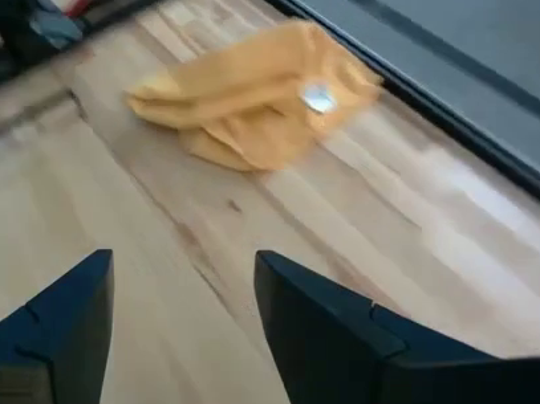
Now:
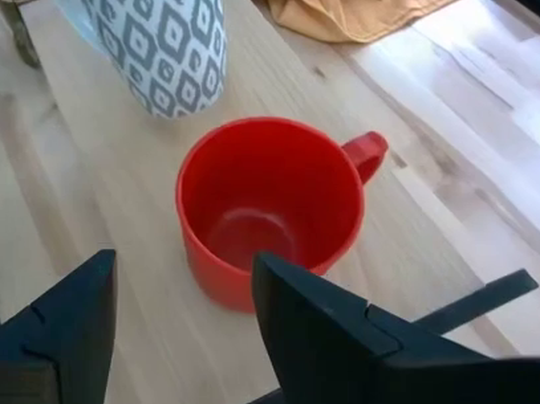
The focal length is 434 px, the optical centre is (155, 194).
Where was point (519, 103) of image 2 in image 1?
[425, 222]
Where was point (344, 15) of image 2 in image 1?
[251, 143]
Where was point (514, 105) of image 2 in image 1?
[420, 224]
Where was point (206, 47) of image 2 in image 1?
hidden
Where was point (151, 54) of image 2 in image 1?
hidden
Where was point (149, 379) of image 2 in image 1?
out of view
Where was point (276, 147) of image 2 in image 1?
out of view
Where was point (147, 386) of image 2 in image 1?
out of view
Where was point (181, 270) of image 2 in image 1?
out of view
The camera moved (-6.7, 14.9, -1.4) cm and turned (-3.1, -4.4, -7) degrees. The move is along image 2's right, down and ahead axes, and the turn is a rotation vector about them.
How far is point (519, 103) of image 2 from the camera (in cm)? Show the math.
Same point in image 1: (425, 222)
Lens distortion: too large to triangulate
Depth by eye ≈ 47.8 cm
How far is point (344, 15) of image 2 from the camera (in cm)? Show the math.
Same point in image 1: (251, 143)
Lens distortion: small
Corrected for the turn = (251, 143) rotated by (3.1, 4.4, 7) degrees = (295, 132)
Parallax in y = 132 - 15 = 117 px
Pixels from centre = 132 - 194 = -62 px
Depth = (focal length * move down - pixels from centre * move ahead) / parallax = (434 * 14.9 - (-62) * (-1.4)) / 117 = (6466.6 - 86.8) / 117 = 6379.8 / 117 = 54.5 cm
